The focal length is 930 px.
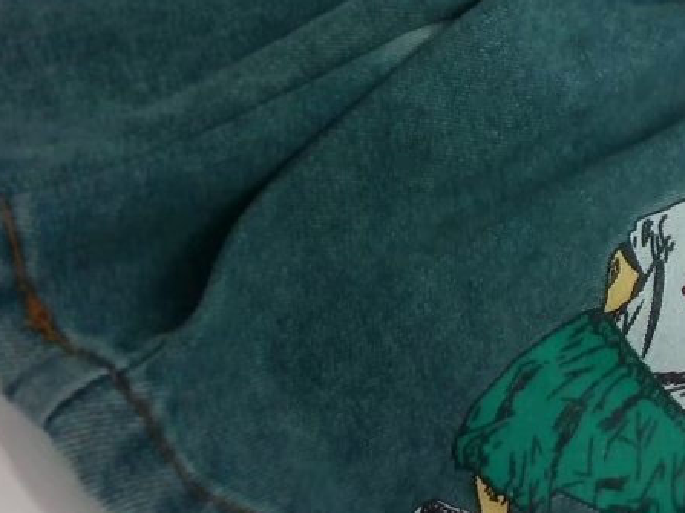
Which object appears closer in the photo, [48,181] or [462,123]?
[48,181]

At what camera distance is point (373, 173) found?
227mm

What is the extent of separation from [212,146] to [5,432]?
0.07 meters

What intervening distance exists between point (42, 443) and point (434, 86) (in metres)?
0.13

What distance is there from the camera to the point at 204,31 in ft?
0.76

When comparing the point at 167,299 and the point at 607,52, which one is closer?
the point at 167,299

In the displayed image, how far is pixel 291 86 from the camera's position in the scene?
0.750ft

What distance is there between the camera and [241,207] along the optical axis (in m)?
0.21

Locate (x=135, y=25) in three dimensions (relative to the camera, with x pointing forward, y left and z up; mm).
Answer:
(226, 49, 56)

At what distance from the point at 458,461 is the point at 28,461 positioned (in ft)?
0.30

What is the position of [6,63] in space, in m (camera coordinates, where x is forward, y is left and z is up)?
(0.212, 0.075, 0.043)

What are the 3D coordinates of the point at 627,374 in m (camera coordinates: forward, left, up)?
(0.236, -0.072, -0.030)

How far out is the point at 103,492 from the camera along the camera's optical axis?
0.599ft

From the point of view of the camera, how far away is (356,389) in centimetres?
20.8

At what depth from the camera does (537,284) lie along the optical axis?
0.770 feet

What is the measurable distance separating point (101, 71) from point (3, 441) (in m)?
0.09

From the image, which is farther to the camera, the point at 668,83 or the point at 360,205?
the point at 668,83

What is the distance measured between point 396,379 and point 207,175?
6.3 cm

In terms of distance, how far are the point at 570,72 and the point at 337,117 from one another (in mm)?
75

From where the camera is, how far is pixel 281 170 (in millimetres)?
218

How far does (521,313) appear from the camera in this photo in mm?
230
